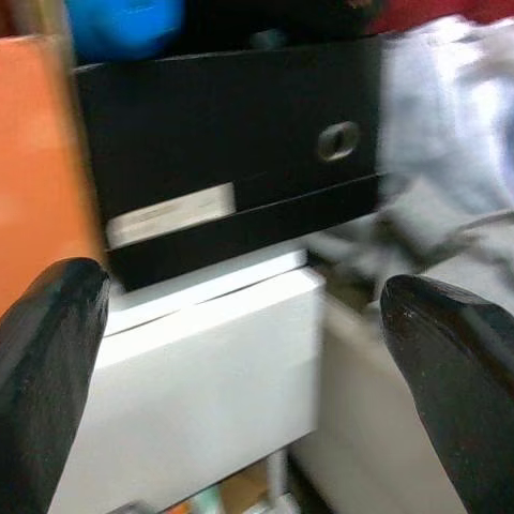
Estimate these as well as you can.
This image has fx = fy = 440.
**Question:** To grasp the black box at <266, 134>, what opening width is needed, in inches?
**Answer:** The black box at <266, 134>: about 4.7 inches.

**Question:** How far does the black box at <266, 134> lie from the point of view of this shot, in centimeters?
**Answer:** Around 25.6 centimeters.

